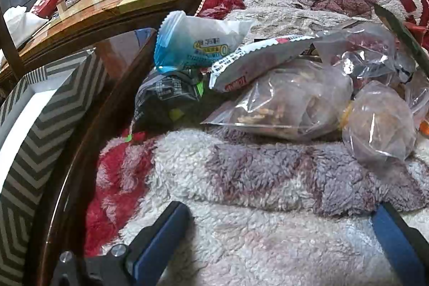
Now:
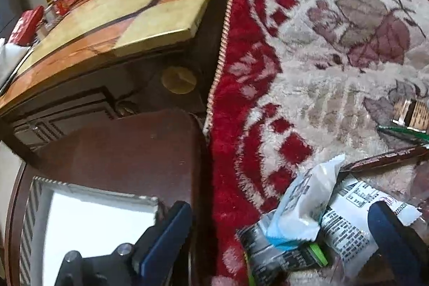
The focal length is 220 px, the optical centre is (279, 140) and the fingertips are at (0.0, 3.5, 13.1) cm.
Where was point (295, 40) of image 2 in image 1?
out of view
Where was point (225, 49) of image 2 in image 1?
[203, 2]
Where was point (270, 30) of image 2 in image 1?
out of view
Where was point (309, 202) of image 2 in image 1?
[196, 27]
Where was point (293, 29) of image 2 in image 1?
out of view
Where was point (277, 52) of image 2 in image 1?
[245, 2]
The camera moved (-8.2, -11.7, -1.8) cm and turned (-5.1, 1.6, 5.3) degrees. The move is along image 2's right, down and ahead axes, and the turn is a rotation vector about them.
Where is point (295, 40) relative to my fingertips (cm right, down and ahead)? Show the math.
Same point in image 1: out of view, so can't triangulate
Estimated depth ≈ 29.6 cm
Right of the camera ≈ 2.4 cm
Down from the camera ≈ -14.5 cm
From the fingertips = (right, down, depth) - fingertips = (2.4, -14.5, 29.6) - (0.0, 3.5, 13.1) = (2.4, -18.0, 16.5) cm
Between the fingers? no
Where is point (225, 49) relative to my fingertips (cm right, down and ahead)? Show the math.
Same point in image 1: (203, 2)
Lens distortion: too large to triangulate
Estimated depth ≈ 30.5 cm
Right of the camera ≈ -8.1 cm
Down from the camera ≈ -13.7 cm
From the fingertips = (right, down, depth) - fingertips = (-8.1, -13.7, 30.5) - (0.0, 3.5, 13.1) = (-8.1, -17.2, 17.4) cm
Between the fingers? no
